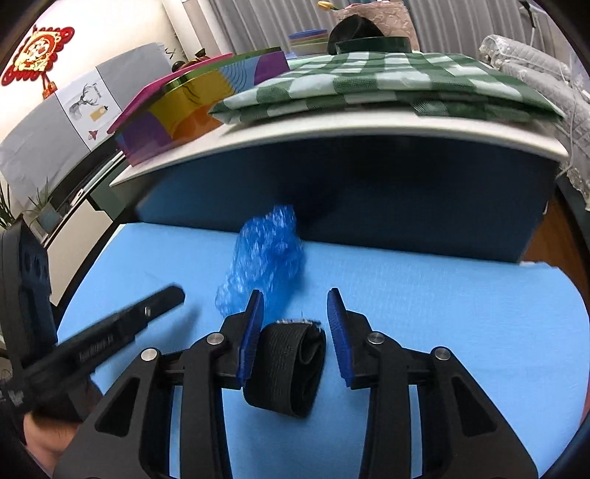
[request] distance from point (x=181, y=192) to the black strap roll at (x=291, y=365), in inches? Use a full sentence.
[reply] Taking depth into account, point (x=181, y=192) and the black strap roll at (x=291, y=365) are 8.3 inches apart.
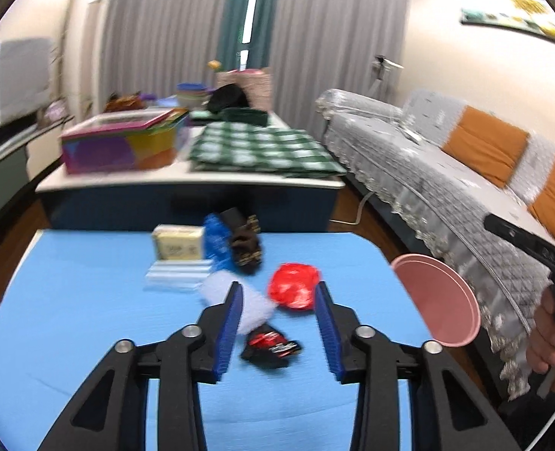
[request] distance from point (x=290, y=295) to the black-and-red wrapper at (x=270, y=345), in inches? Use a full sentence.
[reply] Taking depth into account, point (x=290, y=295) and the black-and-red wrapper at (x=270, y=345) are 2.9 inches apart.
